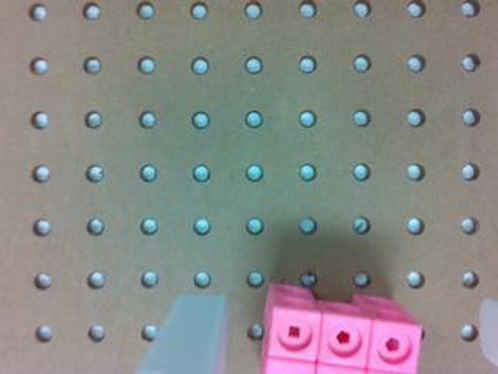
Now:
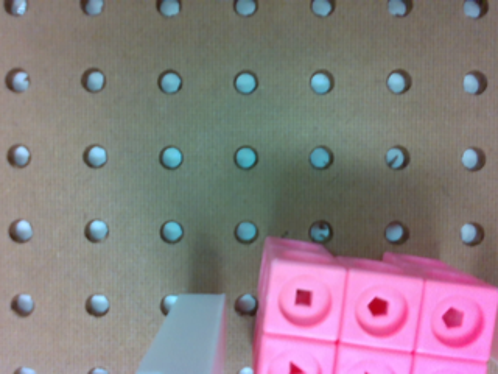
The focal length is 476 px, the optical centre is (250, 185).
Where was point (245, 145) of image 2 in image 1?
[254, 217]
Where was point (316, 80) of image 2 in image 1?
[304, 170]
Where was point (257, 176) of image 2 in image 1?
[262, 240]
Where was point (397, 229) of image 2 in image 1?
[363, 276]
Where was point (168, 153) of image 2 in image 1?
[200, 222]
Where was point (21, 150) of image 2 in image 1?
[96, 222]
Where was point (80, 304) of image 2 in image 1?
[137, 332]
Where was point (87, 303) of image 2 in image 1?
[142, 331]
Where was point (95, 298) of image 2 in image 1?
[148, 328]
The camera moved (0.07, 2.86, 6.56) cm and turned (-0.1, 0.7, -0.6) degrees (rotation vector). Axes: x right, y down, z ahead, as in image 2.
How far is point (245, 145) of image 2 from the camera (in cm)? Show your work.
In image 1: (254, 217)
Lens distortion: small
Without the rotation = (254, 217) rotated by (0.1, -0.7, 0.6) degrees = (248, 216)
Shift in y = 216 − 145 = 71 px
Pixels from centre = 216 − 185 = 31 px
Depth = (focal length × move down − pixels from centre × move ahead) ÷ shift = (476 × 2.86 − 31 × 6.56) ÷ 71 = (1361.36 − 203.36) ÷ 71 = 1158 ÷ 71 = 16.3 cm
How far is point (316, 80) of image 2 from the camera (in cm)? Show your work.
In image 1: (304, 170)
Lens distortion: small
Without the rotation = (304, 170) rotated by (0.1, -0.7, 0.6) degrees = (298, 170)
Shift in y = 170 − 80 = 90 px
Pixels from centre = 170 − 185 = -15 px
Depth = (focal length × move down − pixels from centre × move ahead) ÷ shift = (476 × 2.86 − (-15) × 6.56) ÷ 90 = (1361.36 − (-98.4)) ÷ 90 = 1459.76 ÷ 90 = 16.2 cm
